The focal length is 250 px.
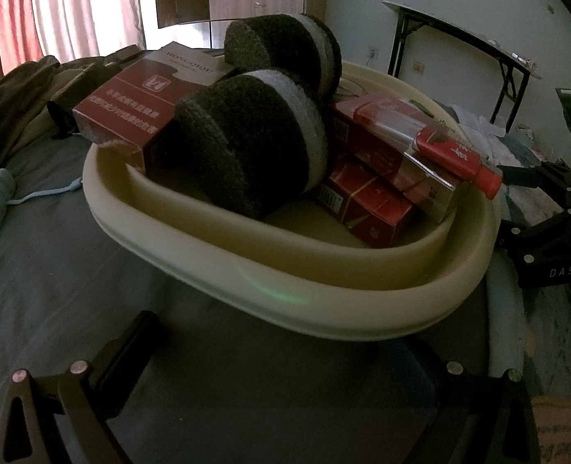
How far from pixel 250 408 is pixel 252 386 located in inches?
0.44

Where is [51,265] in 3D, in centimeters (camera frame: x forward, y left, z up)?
(10.6, 14.8, -2.0)

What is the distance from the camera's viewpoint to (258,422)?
0.09 meters

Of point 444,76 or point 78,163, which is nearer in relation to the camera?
point 78,163

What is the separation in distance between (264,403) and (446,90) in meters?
2.22

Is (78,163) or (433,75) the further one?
(433,75)

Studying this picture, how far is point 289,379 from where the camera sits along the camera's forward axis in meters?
0.10

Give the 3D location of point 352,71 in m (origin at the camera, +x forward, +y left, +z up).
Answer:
(0.211, -0.071, 0.162)

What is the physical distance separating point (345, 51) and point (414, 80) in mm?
593

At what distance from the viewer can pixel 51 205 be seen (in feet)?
0.45

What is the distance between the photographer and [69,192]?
0.480ft

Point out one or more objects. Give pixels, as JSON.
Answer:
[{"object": "cream basin", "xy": [310, 300]}, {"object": "grey bed", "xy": [22, 279]}]

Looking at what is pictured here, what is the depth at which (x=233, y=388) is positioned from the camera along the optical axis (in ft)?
0.31

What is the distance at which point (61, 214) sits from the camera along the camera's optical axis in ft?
0.43

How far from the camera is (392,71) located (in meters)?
1.27

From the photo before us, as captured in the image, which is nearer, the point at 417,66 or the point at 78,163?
the point at 78,163

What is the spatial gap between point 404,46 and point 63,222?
2.17m

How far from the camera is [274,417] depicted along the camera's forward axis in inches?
3.50
